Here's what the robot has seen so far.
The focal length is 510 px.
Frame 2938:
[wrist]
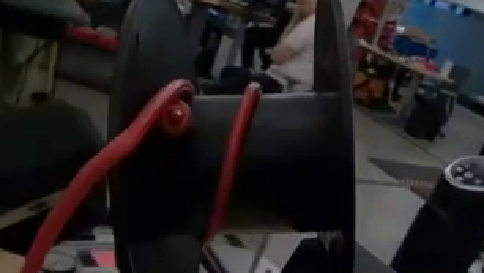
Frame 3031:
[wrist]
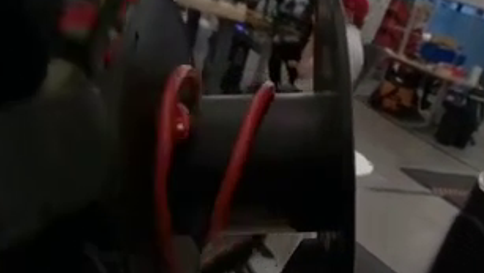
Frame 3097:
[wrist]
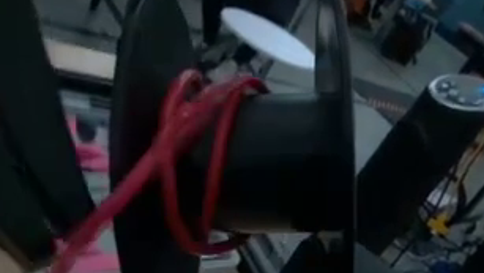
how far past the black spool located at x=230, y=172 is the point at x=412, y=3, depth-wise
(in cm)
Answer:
511.2 centimeters
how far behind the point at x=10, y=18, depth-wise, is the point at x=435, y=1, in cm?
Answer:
506.8 centimeters
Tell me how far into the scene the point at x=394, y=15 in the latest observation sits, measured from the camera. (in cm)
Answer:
529.9 centimeters
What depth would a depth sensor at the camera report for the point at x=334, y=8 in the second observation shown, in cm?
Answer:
10.4 centimeters
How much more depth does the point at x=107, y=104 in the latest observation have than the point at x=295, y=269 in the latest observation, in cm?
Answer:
56.9 centimeters
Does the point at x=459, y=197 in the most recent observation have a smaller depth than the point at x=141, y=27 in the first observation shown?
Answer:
no
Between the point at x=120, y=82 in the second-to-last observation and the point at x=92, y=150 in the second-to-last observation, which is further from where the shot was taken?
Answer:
the point at x=92, y=150 in the second-to-last observation
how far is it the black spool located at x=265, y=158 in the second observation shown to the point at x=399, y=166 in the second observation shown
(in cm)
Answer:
434.0 centimeters
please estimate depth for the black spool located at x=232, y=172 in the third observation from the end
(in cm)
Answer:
11.2 centimeters
